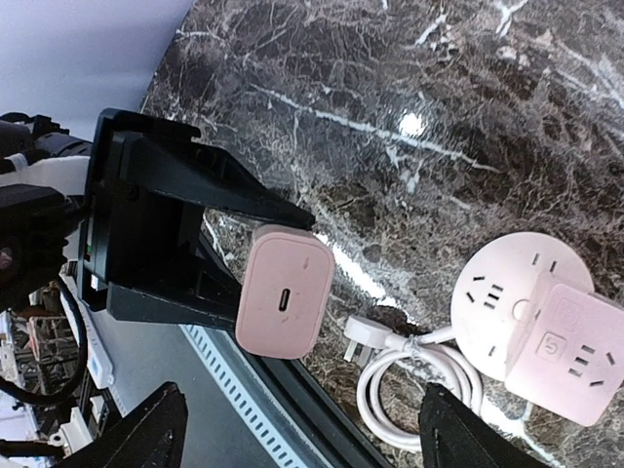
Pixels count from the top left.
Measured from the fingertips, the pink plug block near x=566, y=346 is 5 inches away.
